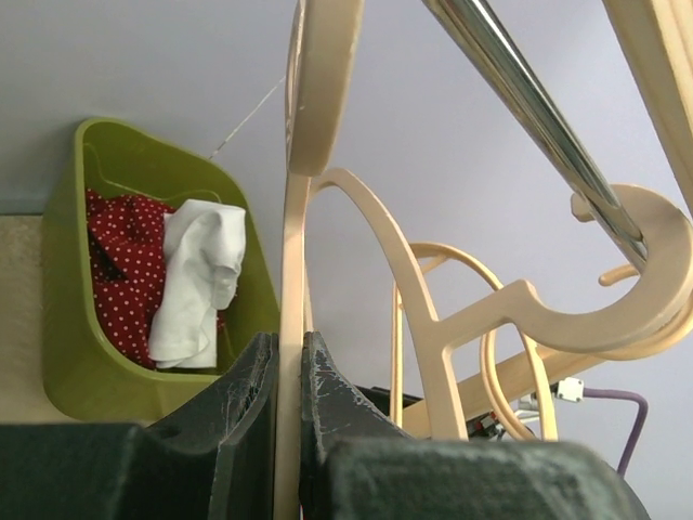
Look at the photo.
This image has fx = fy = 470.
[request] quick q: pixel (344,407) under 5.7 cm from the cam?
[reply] no
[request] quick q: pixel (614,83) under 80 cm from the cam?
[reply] yes
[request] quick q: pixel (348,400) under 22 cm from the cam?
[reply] yes
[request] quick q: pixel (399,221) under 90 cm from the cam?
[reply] yes
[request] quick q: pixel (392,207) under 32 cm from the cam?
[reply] no
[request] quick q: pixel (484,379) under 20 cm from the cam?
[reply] no
